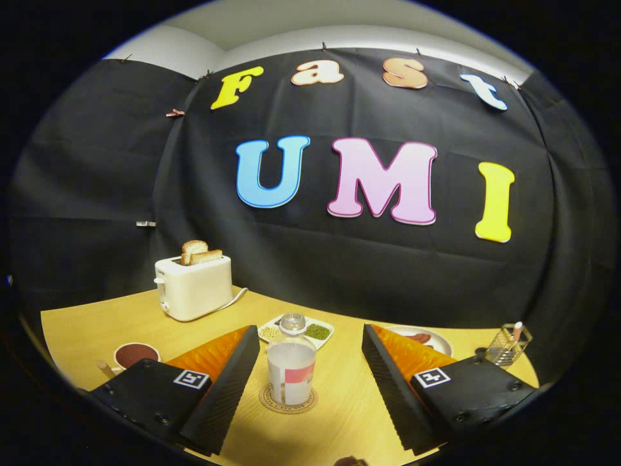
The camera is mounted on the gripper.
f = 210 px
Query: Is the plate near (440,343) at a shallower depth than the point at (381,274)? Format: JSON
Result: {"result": true}
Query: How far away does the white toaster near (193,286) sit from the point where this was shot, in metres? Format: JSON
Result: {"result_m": 0.438}
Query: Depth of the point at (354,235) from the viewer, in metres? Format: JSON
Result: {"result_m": 0.634}
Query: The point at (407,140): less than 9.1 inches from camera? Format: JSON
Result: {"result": false}
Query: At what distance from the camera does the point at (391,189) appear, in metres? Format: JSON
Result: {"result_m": 0.592}
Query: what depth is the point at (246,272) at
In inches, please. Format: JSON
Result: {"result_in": 30.3}
